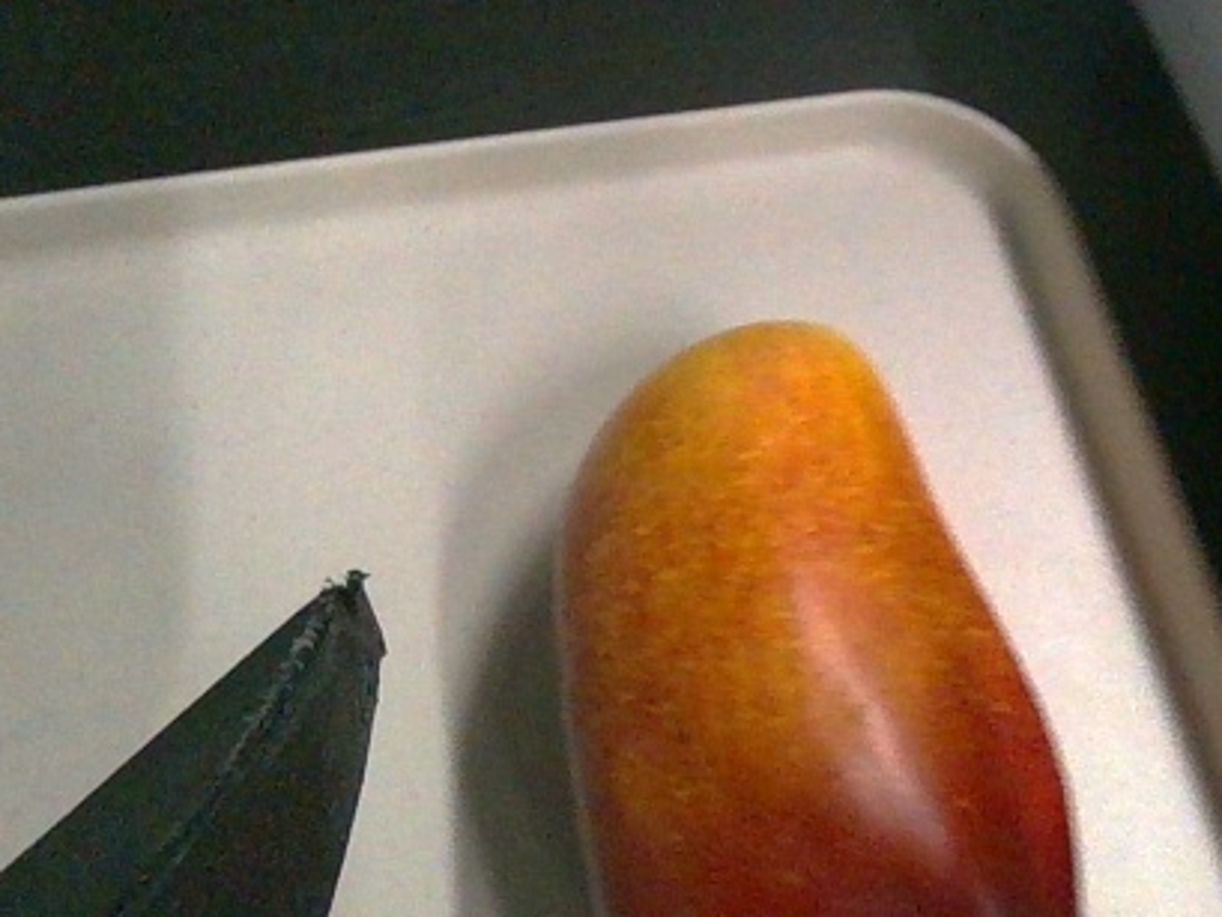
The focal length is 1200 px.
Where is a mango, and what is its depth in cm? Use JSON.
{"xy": [805, 724], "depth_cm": 13.1}
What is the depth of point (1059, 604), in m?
0.20
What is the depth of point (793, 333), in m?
0.17
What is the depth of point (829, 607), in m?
0.14
